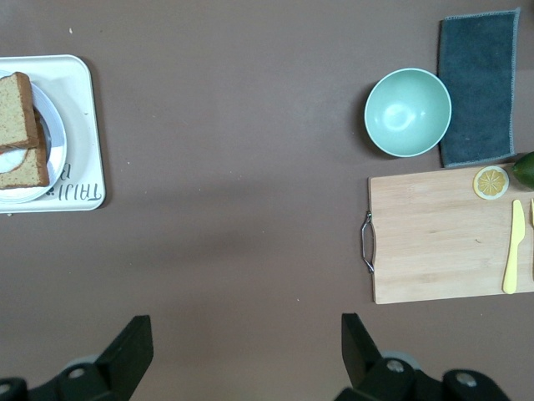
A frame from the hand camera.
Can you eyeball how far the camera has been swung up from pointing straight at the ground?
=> 10°
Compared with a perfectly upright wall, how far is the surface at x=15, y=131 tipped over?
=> 82°
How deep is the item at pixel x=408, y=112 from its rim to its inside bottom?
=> 39 mm
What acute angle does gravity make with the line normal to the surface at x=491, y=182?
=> 2°
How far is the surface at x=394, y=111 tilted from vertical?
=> 83°
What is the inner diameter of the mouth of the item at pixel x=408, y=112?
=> 121 mm
